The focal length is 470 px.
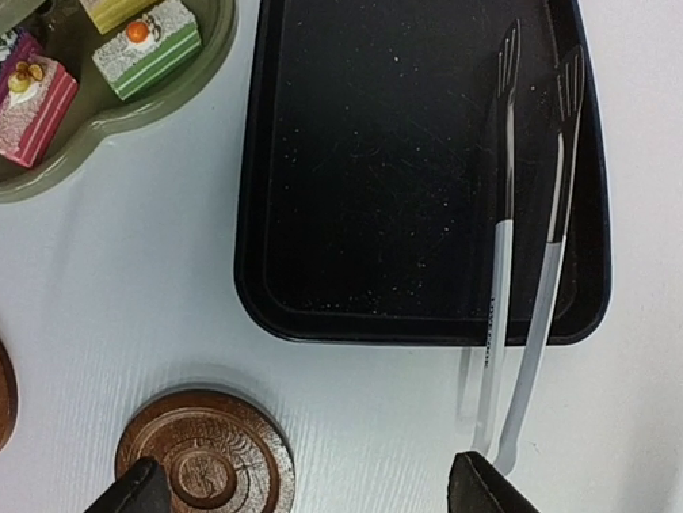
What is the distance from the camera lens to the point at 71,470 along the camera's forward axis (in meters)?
0.242

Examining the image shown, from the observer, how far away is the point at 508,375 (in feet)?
0.932

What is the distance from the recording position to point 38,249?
25.4 cm

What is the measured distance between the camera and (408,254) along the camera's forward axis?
0.284 m

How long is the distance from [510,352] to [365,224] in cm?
12.5

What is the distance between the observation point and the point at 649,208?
12.46 inches

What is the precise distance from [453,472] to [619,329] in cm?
27.0

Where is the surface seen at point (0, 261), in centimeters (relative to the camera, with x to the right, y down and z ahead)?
(-22.3, 0.4, 24.9)

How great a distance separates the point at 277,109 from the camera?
0.927ft

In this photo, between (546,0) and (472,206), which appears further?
(546,0)

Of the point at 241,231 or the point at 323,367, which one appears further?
the point at 323,367

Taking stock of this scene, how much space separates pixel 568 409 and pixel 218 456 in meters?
0.234

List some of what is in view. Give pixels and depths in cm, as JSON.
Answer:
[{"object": "black tray", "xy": [416, 137], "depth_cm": 29.3}, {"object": "little cakes", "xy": [153, 53], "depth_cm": 24.2}]

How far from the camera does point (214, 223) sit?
0.271 m

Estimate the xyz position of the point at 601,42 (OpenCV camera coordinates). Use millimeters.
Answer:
(225, -180, 329)

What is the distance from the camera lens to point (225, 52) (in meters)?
0.277

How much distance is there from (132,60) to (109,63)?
0.049 ft

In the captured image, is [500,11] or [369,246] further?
[500,11]
